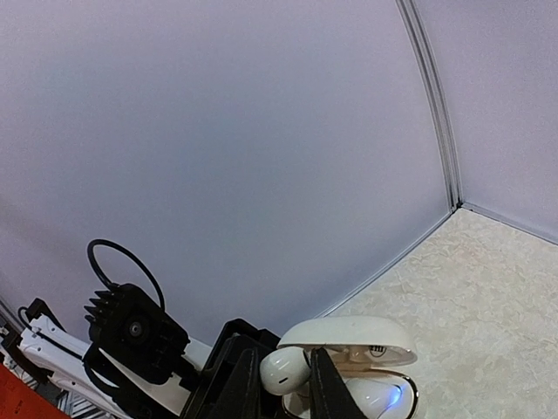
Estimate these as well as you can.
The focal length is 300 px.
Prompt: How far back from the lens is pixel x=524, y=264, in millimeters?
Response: 442 mm

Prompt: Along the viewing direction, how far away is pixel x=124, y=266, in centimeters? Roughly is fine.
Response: 45 cm

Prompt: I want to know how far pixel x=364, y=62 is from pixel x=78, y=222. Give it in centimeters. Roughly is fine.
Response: 59 cm

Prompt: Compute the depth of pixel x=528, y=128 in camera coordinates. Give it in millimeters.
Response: 420 mm

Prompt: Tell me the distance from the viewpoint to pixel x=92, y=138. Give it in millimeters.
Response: 381 mm

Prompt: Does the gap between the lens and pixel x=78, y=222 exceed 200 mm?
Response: Yes

